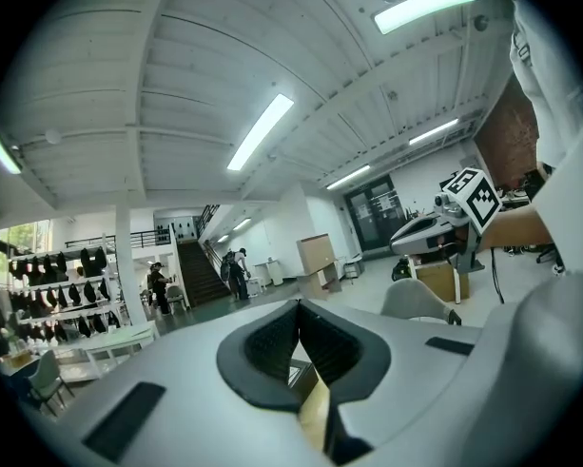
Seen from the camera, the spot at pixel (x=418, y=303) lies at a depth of 0.7 meters.
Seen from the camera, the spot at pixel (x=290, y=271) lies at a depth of 4.1 meters.
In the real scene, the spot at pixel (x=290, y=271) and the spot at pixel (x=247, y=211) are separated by 2.4 meters, point to point.
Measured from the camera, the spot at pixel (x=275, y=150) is 2.2 meters away.
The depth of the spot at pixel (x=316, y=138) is 2.2 meters.
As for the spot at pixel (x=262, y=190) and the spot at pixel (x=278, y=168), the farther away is the spot at pixel (x=262, y=190).
